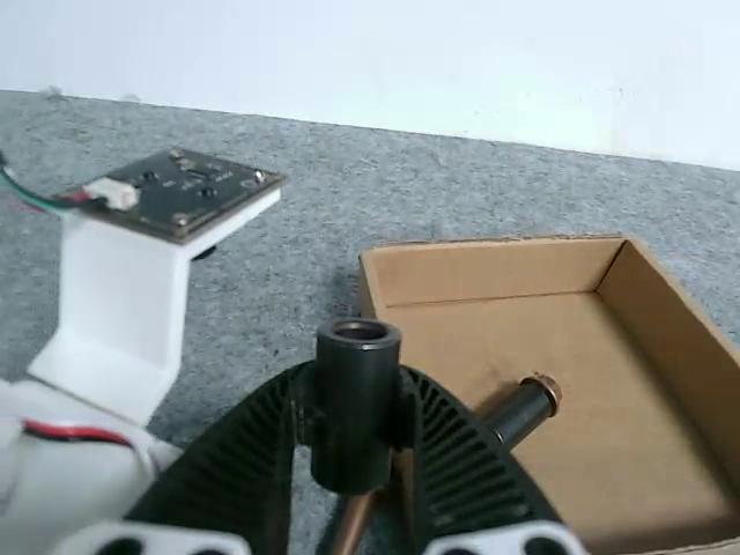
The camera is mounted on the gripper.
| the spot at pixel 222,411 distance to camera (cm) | 22 |
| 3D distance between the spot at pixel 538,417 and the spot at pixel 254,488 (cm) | 16 |
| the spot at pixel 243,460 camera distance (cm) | 9 |
